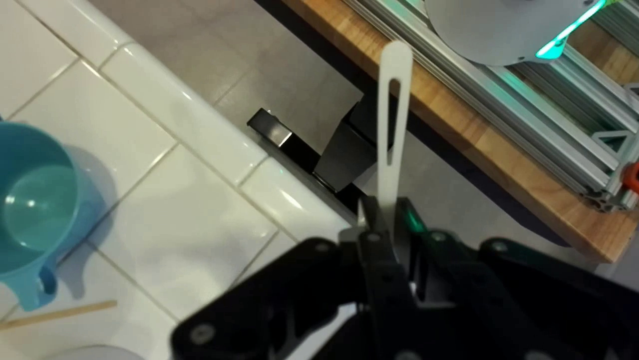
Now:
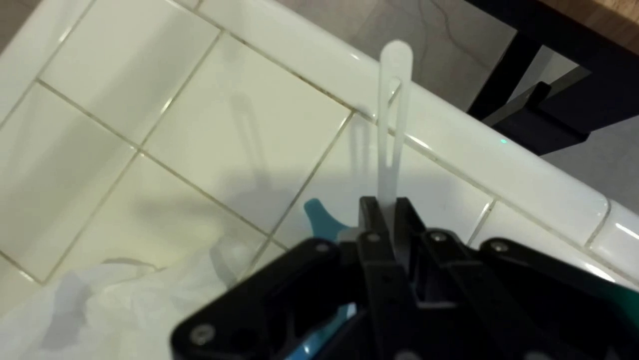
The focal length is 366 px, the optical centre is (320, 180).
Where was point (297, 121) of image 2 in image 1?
[30, 55]
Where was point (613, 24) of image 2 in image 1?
[346, 45]
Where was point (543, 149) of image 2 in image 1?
[366, 161]
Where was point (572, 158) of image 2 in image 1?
[438, 190]
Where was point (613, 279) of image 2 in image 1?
[254, 211]
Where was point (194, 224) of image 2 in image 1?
out of view
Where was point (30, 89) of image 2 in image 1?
out of view
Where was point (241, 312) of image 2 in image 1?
on the gripper
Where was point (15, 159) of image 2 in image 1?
out of view
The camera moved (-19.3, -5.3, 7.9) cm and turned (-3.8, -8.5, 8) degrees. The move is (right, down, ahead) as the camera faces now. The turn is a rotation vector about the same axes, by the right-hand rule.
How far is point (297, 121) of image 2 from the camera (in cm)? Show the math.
Match in image 1: (30, 55)
Lens distortion: small
With the camera's turn undone = (30, 55) rotated by (3.8, 8.5, -8) degrees = (90, 77)
Disparity in x = 90 − 297 = -207 px
Pixels from centre = 90 − 320 = -230 px
Depth = (focal length × move right − pixels from centre × move ahead) ÷ disparity = (366 × (-19.3) − (-230) × 7.9) ÷ (-207) = (-7063.8 − (-1817)) ÷ (-207) = -5246.8 ÷ (-207) = 25.3 cm
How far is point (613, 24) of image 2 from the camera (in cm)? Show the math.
Match in image 1: (346, 45)
Lens distortion: small
With the camera's turn undone = (346, 45) rotated by (3.8, 8.5, -8) degrees = (381, 8)
Disparity in x = 381 − 613 = -232 px
Pixels from centre = 381 − 320 = 61 px
Depth = (focal length × move right − pixels from centre × move ahead) ÷ disparity = (366 × (-19.3) − 61 × 7.9) ÷ (-232) = (-7063.8 − 481.9) ÷ (-232) = -7545.7 ÷ (-232) = 32.5 cm
